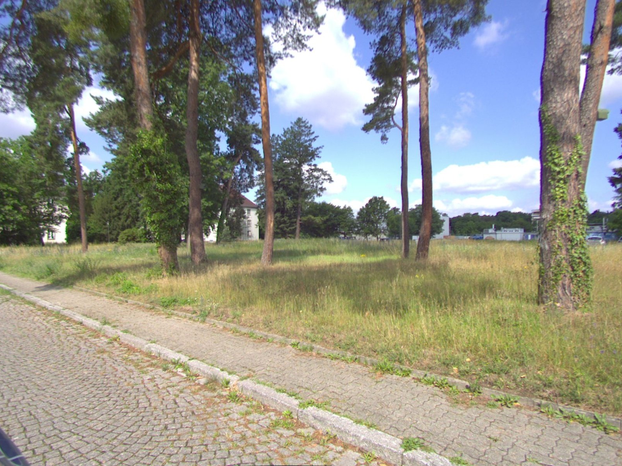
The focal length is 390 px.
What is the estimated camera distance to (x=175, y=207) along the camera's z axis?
11.9 m

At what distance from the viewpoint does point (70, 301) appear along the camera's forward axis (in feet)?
30.3

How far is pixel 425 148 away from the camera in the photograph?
1702 centimetres

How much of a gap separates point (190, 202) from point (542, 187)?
609 inches

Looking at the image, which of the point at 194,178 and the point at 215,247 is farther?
the point at 215,247

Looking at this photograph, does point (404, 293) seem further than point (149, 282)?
No

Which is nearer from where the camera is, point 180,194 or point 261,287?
point 261,287

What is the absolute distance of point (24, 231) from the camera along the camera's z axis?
54.1 m

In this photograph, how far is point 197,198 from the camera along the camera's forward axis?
60.0 ft

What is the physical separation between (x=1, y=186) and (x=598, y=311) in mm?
59988

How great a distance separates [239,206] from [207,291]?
165 ft

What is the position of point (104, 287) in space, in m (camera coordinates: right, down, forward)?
(-5.97, 1.55, 10.91)

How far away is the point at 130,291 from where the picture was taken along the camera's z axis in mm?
9499

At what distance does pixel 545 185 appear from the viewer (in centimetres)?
567

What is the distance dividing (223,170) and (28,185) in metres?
33.4

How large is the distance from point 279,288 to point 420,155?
1089 centimetres

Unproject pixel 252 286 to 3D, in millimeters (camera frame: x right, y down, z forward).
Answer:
(-1439, 1266, 9326)

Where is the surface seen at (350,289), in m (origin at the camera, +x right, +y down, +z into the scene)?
(0.91, 1.26, 8.97)

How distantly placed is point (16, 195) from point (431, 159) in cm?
5390

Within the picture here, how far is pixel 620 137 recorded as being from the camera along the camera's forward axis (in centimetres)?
3628

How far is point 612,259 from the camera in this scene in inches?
812

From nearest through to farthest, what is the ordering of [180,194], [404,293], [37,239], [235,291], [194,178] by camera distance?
[404,293] → [235,291] → [180,194] → [194,178] → [37,239]

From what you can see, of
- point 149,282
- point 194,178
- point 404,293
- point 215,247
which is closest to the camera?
point 404,293
